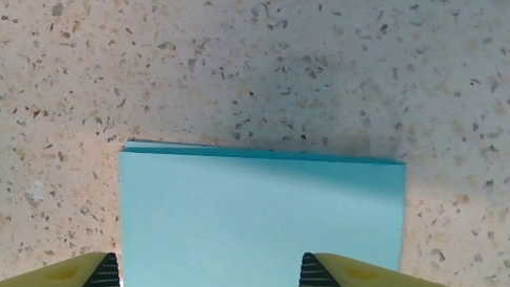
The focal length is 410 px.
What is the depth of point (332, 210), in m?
0.136
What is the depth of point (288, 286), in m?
0.141
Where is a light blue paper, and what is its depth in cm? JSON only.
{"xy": [221, 223], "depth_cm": 14.4}
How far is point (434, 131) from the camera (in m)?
0.128
